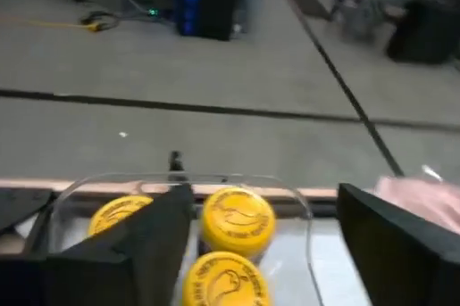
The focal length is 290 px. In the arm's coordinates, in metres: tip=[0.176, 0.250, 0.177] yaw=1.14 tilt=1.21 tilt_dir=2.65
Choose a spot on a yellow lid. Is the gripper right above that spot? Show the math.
Yellow lid: at (224, 283)
Spot straight below the gripper: (234, 288)
Gap right in the picture ≈ -0.005 m
Gap up in the picture ≈ 0.002 m
Picture right, in the arm's axes = (cos(yaw), sin(yaw)) = (cos(1.14), sin(1.14)) = (0.418, 0.909)
Picture up, in the arm's axes = (-sin(yaw), cos(yaw)) = (-0.909, 0.418)
Move = gap right × picture right + gap up × picture up = -0.005 × (0.418, 0.909) + 0.002 × (-0.909, 0.418) = (-0.004, -0.004) m
Goal = tip + move = (0.176, 0.250) + (-0.004, -0.004) = (0.172, 0.246) m
Distance to move = √((-0.004)² + (-0.004)²) = 0.006 m
Lined up (within 0.02 m)? 0.006 < 0.02, so yes
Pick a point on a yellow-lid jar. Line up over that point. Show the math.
Yellow-lid jar: at (238, 216)
Spot straight below the gripper: (234, 288)
Gap right in the picture ≈ 0.002 m
Gap up in the picture ≈ 0.047 m
Picture right, in the arm's axes = (cos(yaw), sin(yaw)) = (cos(1.14), sin(1.14)) = (0.418, 0.909)
Picture up, in the arm's axes = (-sin(yaw), cos(yaw)) = (-0.909, 0.418)
Move = gap right × picture right + gap up × picture up = 0.002 × (0.418, 0.909) + 0.047 × (-0.909, 0.418) = (-0.042, 0.021) m
Goal = tip + move = (0.176, 0.250) + (-0.042, 0.021) = (0.134, 0.271) m
Distance to move = √((-0.042)² + 0.021²) = 0.047 m
Already lined up (within 0.02 m)? 0.047 ≥ 0.02, so no
